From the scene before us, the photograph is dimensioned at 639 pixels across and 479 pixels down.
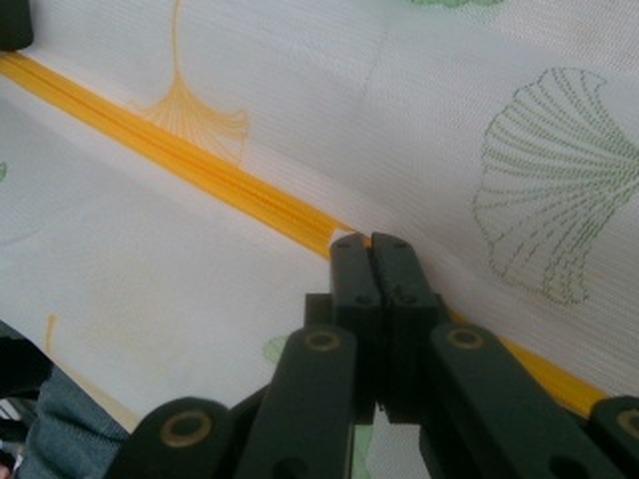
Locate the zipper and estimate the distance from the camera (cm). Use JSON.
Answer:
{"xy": [184, 164], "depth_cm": 15.2}

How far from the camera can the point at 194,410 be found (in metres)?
0.06

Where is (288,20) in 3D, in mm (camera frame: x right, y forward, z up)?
(-9, 133, 67)

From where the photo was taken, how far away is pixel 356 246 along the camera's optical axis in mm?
96

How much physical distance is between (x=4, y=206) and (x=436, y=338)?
0.563 feet

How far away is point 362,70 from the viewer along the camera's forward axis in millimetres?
124

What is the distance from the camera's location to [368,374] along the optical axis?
7.7 cm

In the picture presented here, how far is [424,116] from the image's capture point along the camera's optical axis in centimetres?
11.7

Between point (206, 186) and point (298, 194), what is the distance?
38 mm

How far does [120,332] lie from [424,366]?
0.12 metres

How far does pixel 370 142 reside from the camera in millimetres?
125

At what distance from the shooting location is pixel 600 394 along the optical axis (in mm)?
84

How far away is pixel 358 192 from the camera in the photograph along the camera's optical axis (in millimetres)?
127

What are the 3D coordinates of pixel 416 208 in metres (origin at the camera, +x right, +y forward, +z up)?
(0.027, 0.120, 0.009)

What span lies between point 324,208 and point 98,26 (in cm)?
12.2

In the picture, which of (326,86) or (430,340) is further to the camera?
(326,86)

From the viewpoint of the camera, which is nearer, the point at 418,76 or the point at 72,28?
the point at 418,76

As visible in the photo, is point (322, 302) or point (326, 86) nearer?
point (322, 302)
